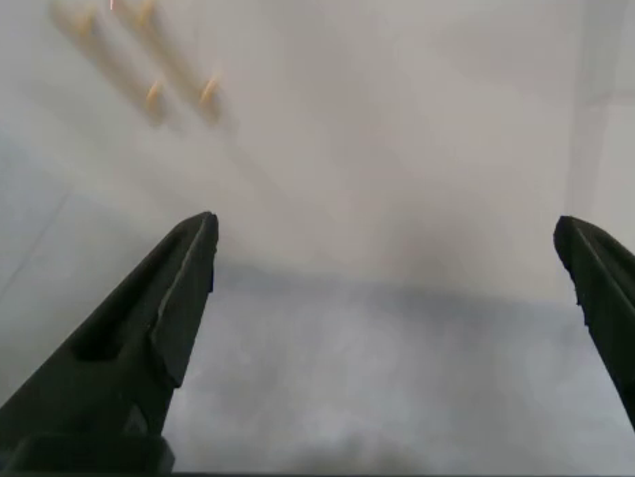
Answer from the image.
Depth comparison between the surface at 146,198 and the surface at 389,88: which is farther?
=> the surface at 146,198
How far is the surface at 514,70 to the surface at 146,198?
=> 69.0 centimetres
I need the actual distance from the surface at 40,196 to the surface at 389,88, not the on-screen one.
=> 70.4 centimetres
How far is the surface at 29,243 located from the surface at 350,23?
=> 73.3 centimetres
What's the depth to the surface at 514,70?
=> 34.5 centimetres
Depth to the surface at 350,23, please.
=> 35.8 centimetres
